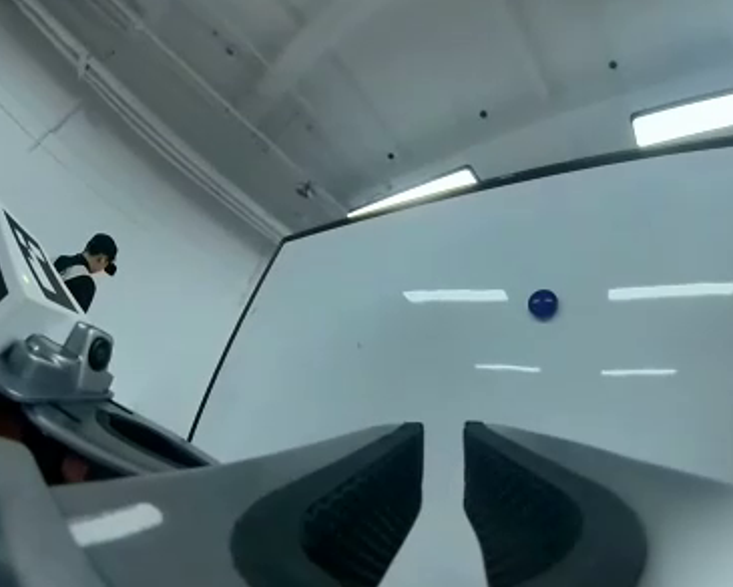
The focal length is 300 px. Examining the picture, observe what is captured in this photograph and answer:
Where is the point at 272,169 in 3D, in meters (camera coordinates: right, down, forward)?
(-0.945, -1.170, 2.835)

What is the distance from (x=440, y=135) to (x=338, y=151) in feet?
3.722

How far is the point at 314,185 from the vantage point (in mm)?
2424

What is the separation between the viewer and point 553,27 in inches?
51.58

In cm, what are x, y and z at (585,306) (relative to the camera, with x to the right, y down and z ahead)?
(20.0, 1.5, 23.3)

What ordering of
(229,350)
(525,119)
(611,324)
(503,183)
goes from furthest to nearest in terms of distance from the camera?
(525,119) > (229,350) > (503,183) > (611,324)

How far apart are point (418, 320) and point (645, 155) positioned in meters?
0.354

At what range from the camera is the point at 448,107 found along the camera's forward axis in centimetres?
216.6

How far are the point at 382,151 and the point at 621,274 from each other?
9.714 feet

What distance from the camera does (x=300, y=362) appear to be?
1.576 ft

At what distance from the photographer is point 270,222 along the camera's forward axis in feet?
9.409

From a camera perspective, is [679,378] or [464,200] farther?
[464,200]

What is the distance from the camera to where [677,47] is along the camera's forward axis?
93.3cm

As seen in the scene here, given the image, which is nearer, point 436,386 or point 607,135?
point 436,386

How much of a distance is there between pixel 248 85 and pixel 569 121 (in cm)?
291.0

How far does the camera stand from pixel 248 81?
8.377 feet

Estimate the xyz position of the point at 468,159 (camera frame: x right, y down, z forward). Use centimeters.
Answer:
(84.4, -115.1, 233.9)

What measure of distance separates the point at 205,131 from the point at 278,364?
3057mm

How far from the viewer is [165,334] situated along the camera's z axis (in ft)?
8.359

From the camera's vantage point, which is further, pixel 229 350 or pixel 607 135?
pixel 607 135

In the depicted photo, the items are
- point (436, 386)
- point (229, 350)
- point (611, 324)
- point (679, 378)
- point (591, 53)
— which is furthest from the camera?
point (591, 53)

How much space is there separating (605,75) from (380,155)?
2.121 meters

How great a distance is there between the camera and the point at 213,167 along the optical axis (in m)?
2.560
